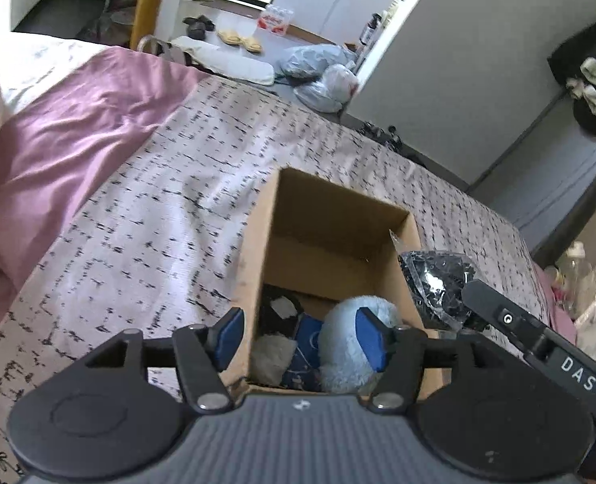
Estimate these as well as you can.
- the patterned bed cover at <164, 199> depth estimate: 31.5cm.
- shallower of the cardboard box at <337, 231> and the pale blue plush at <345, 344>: The pale blue plush.
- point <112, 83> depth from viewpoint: 38.8cm.
